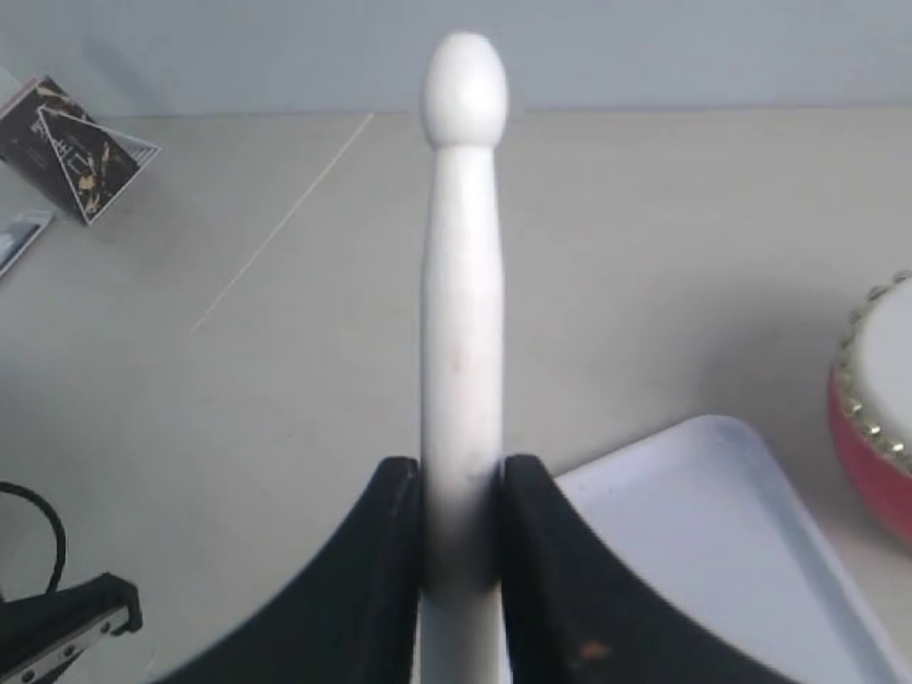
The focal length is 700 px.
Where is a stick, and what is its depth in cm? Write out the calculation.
Position in the image: (465, 287)
Endpoints: (421, 358), (503, 358)
Apparent span = 503 − 421 = 82 px
Physical span ≈ 1.3 cm
Depth = focal length × physical span ÷ apparent span = 700 × 1.3 ÷ 82 = 11.1 cm
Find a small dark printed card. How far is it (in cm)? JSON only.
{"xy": [79, 164], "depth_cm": 120.3}
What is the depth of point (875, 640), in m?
0.335
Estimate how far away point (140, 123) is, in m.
1.449
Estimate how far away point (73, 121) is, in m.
1.190
